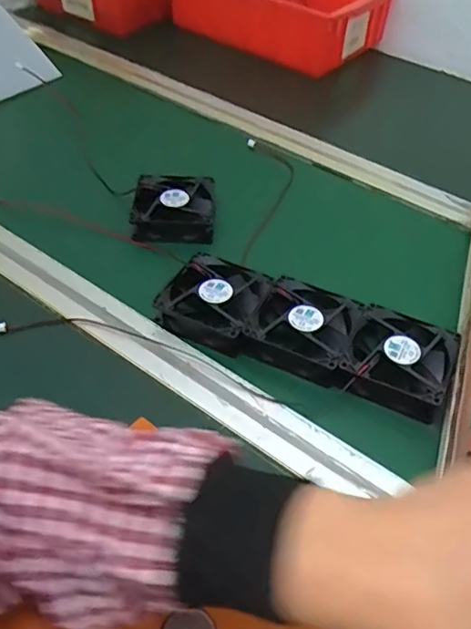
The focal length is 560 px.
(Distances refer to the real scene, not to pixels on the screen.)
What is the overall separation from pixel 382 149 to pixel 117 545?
2.639ft

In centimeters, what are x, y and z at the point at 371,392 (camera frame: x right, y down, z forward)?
(10.5, 6.1, 42.8)

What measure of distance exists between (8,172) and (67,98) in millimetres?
154

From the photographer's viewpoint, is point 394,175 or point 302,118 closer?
point 394,175

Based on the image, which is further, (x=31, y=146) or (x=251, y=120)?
(x=31, y=146)

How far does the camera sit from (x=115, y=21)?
0.865 metres

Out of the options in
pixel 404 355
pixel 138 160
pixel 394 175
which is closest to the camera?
pixel 404 355

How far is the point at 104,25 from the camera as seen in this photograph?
876 mm

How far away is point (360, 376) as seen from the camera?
41.4 centimetres

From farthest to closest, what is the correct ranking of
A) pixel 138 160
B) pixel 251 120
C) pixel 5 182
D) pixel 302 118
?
pixel 138 160 > pixel 5 182 > pixel 302 118 > pixel 251 120

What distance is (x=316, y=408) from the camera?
0.452 meters

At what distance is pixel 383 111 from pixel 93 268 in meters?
0.550

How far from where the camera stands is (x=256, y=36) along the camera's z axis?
31.42 inches

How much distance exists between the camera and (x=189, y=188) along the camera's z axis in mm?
578

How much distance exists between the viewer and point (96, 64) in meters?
0.818

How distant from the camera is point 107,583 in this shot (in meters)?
0.229

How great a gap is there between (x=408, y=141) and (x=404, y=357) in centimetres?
56.9

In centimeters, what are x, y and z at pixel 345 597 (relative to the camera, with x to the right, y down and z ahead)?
(4.1, 10.5, 20.1)

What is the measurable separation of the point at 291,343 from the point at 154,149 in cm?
77.5

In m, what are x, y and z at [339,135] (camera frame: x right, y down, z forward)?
(0.161, -0.276, 0.869)

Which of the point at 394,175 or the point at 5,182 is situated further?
the point at 5,182

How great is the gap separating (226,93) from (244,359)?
551mm

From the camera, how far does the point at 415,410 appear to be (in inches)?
16.83
